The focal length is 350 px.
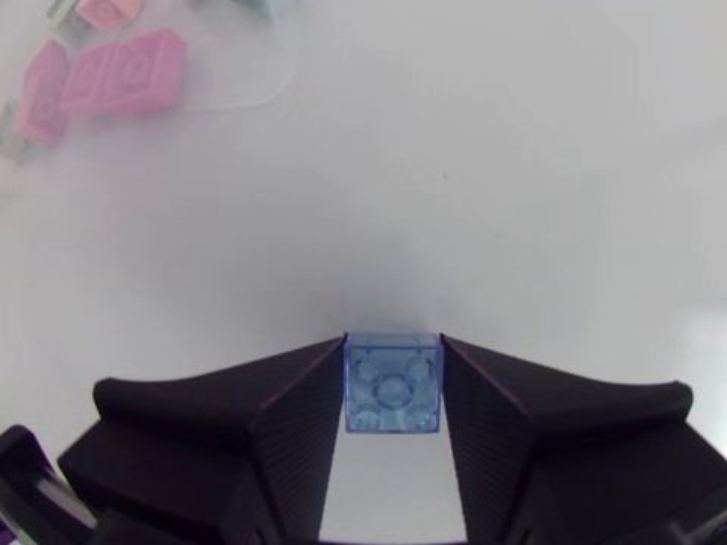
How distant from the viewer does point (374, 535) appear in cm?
12.9

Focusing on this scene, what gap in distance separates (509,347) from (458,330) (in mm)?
22

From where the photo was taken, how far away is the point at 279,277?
5.06 inches

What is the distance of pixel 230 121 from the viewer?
129 millimetres

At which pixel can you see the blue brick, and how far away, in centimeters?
(393, 385), 10.2 centimeters

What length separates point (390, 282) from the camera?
0.413ft

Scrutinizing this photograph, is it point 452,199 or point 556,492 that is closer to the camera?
point 556,492

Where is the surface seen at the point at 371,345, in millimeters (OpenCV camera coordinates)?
(2, 22, 103)

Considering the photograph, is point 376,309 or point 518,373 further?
point 376,309

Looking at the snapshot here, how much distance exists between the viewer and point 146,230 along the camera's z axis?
13.3cm

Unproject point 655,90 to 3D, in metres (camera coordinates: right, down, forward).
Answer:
(0.154, -0.097, 0.115)

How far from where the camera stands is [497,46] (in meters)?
0.121

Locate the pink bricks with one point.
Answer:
(118, 76)

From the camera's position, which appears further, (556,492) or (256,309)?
(256,309)

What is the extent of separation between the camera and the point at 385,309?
0.126 m

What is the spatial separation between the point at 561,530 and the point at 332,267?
4.34 inches

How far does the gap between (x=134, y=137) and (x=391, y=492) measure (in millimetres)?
203

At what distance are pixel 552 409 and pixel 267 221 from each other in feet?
0.374

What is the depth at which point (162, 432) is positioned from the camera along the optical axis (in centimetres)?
4.4
